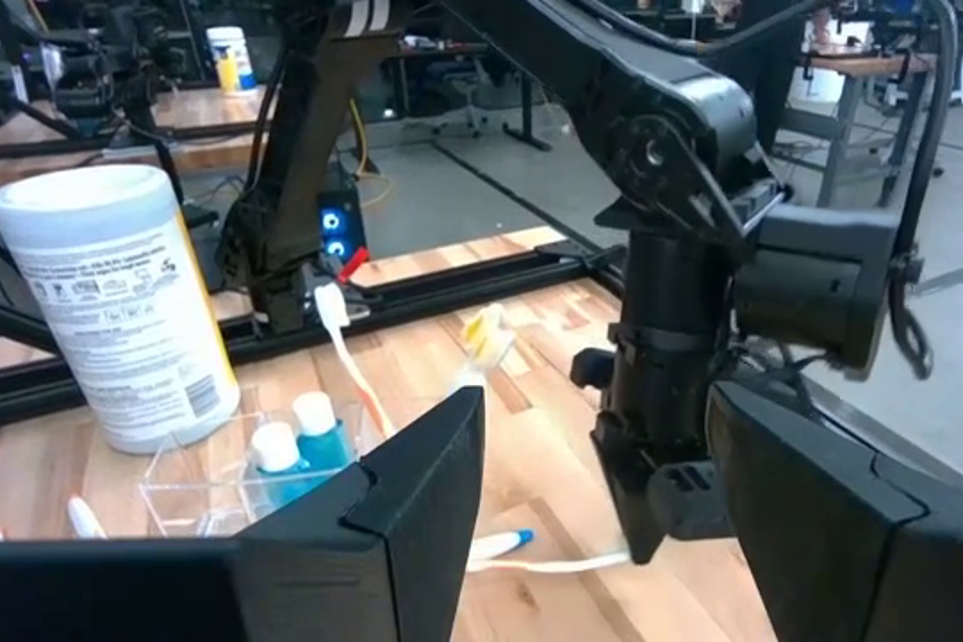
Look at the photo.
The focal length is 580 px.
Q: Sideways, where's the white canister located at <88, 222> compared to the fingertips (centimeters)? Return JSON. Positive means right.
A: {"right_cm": -32.3}
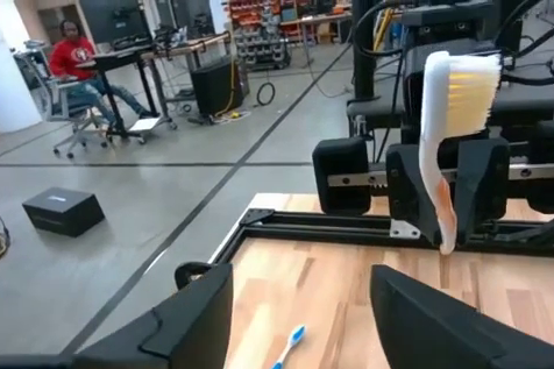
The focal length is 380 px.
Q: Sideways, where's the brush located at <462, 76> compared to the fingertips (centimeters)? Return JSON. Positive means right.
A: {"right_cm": 3.3}
